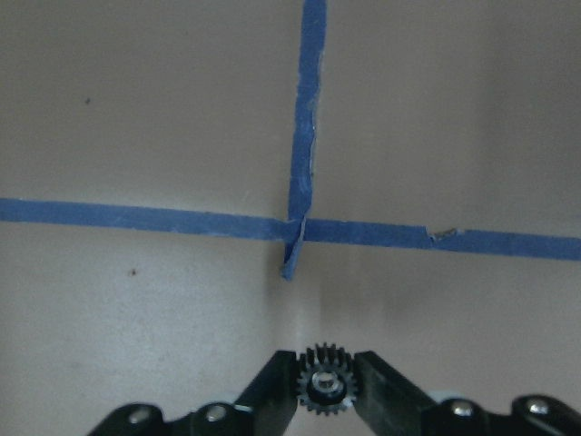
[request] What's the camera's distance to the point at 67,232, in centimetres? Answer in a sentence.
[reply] Seen from the camera, the point at 67,232 lies at a depth of 18.5 centimetres.
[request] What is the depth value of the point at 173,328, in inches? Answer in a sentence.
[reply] The distance between the lens and the point at 173,328 is 7.5 inches.
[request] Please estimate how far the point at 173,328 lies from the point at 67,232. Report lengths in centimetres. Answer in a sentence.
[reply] The distance of the point at 173,328 from the point at 67,232 is about 6.3 centimetres.
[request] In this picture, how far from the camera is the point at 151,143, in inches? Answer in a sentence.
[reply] From the viewpoint of this photo, the point at 151,143 is 7.1 inches away.
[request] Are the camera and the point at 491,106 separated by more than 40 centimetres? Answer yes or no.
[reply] no
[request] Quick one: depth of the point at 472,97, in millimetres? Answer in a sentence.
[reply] Seen from the camera, the point at 472,97 lies at a depth of 174 millimetres.
